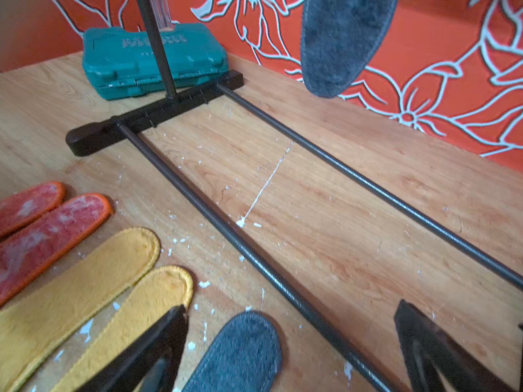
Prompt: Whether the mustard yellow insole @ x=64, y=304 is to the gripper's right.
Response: no

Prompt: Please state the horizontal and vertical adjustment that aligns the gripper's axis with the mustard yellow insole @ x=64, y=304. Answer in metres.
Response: Move the gripper 0.210 metres to the left and 0.089 metres down.

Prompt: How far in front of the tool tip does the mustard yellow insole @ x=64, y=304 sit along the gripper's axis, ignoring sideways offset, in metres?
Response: Looks like 0.072 metres.

